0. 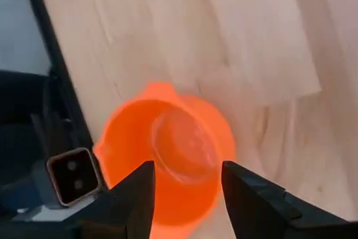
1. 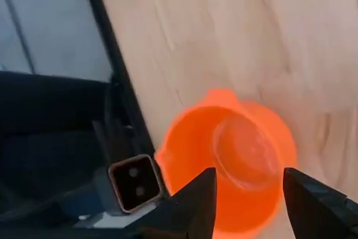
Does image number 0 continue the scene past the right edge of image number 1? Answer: yes
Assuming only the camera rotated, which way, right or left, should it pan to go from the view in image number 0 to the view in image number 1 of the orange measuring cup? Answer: left
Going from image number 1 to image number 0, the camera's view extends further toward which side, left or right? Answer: right
